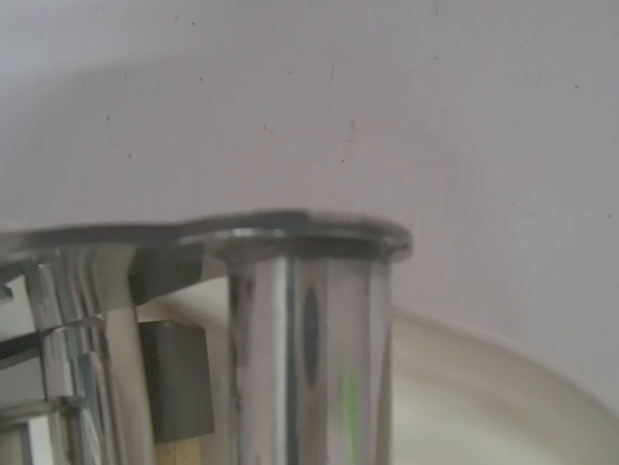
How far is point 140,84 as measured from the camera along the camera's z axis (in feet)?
0.68

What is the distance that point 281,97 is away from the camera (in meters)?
0.19

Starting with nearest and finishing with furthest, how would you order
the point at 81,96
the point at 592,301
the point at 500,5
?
the point at 592,301 < the point at 500,5 < the point at 81,96

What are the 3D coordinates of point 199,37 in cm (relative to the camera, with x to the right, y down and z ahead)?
(-4.5, -7.0, 20.6)

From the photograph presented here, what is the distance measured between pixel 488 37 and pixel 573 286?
8.3 centimetres

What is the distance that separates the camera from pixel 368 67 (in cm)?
19.0

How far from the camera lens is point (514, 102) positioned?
0.581ft

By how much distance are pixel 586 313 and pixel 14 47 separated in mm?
247

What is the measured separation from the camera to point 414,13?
0.19 meters

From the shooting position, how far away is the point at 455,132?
0.584 ft

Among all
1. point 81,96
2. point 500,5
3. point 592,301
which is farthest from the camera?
point 81,96

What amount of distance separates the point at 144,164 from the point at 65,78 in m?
0.06

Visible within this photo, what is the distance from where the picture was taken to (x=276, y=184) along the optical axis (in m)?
0.18

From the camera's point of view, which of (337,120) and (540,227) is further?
(337,120)

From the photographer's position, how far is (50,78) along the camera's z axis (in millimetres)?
215

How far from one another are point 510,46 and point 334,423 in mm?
159

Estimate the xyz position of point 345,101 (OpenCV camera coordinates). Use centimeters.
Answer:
(1.2, -4.2, 18.8)

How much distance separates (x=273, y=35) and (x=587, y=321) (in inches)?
5.64

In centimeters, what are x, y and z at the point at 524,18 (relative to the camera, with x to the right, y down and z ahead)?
(7.0, -6.4, 18.4)

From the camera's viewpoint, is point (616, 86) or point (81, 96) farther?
point (81, 96)

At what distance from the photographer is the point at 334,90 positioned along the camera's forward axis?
190 millimetres

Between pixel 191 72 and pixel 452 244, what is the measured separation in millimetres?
118

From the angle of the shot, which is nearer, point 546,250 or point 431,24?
point 546,250
